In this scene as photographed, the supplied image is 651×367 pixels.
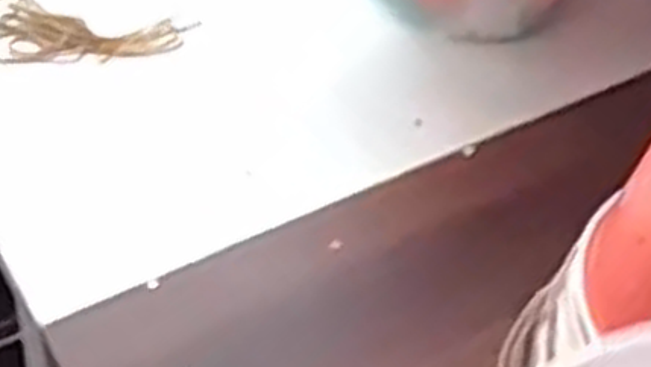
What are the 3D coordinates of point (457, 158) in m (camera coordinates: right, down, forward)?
(0.073, -0.014, 0.628)

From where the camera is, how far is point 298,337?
536 mm

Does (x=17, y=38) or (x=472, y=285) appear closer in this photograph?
(x=472, y=285)

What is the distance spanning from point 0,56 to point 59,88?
0.142 feet

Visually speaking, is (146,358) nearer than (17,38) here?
Yes

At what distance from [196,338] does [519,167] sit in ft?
0.68

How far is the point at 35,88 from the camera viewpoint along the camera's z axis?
633mm

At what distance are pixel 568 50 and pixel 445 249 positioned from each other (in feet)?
0.68

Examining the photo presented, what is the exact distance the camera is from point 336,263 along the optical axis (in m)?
0.57

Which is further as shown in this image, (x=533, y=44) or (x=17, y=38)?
(x=533, y=44)

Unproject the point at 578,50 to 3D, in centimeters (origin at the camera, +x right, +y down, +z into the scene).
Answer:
(15.9, -8.5, 72.0)

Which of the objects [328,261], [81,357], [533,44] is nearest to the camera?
[81,357]

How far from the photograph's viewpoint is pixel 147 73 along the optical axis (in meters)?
0.65

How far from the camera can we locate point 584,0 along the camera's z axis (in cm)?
72.1

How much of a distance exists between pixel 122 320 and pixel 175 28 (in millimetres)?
221

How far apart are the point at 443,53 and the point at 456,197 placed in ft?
0.33

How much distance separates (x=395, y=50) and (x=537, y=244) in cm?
15.0

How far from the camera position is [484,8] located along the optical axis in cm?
65.8

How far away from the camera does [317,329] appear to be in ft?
1.77

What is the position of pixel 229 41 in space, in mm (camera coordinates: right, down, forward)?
(-57, -85, 652)

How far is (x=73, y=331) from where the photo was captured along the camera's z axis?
518 millimetres

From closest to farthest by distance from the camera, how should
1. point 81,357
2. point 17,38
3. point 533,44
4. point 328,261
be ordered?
1. point 81,357
2. point 328,261
3. point 17,38
4. point 533,44

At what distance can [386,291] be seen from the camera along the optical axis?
55.3 cm
